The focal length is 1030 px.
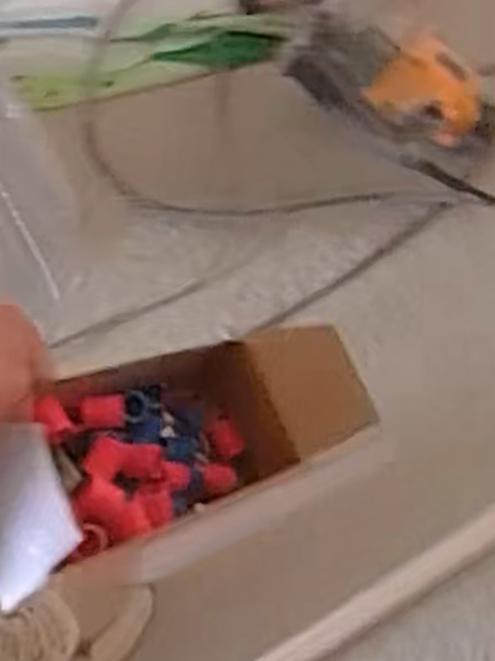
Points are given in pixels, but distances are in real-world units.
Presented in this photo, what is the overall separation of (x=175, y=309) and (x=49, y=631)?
343mm

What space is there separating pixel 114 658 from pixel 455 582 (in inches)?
12.10

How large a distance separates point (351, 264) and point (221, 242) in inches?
5.79

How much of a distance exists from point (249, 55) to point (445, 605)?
67.6cm

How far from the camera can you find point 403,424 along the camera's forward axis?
1.039 m

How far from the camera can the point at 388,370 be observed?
1070 millimetres

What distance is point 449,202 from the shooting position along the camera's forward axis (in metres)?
1.119

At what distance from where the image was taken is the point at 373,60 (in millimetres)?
1051

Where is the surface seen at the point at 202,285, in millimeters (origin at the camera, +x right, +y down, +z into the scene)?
(-48, -50, 1138)

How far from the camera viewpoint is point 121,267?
1149 mm

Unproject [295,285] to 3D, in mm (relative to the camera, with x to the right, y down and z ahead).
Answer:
(53, -49, 1126)

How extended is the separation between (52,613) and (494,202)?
0.572m

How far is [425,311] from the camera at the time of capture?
1.086 m

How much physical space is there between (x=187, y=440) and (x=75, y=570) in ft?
0.495

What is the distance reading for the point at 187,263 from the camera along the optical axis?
3.769ft

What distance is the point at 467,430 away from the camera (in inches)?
40.26

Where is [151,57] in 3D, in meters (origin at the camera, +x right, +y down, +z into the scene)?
(-0.120, -0.339, 1.274)

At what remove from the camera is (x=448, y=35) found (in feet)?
3.824
